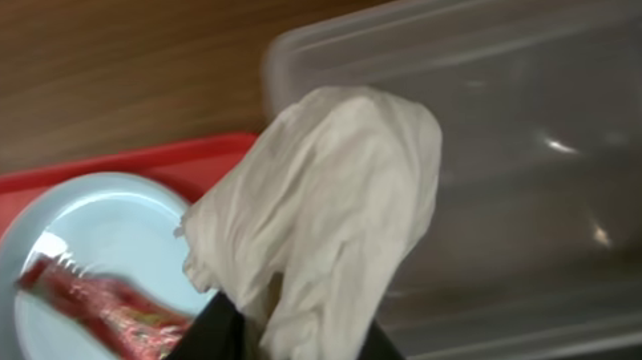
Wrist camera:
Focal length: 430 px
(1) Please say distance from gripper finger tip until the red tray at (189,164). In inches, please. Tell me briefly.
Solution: Something like 9.8 inches.
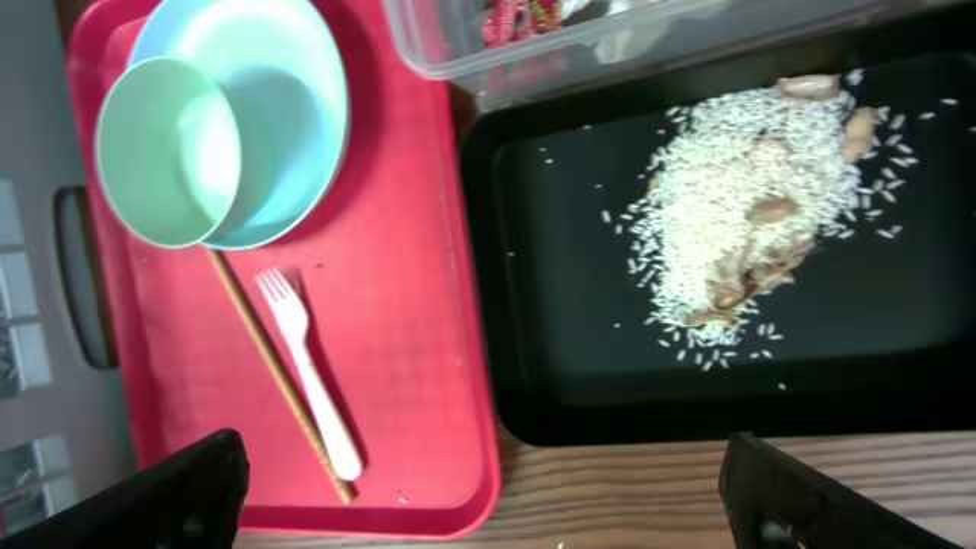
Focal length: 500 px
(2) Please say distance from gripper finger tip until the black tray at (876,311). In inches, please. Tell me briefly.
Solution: Something like 10.3 inches.
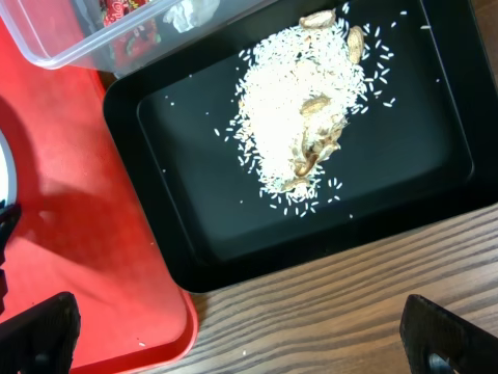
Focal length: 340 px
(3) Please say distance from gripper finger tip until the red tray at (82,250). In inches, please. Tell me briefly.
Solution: Something like 11.4 inches.
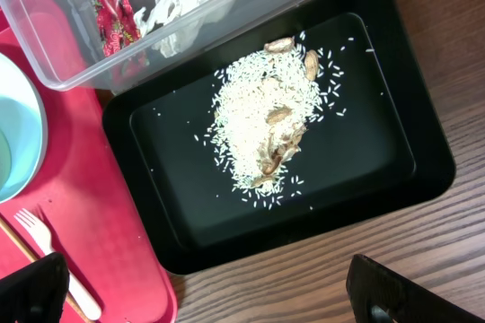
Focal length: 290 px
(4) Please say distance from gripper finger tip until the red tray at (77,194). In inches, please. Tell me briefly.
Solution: Something like 11.3 inches.
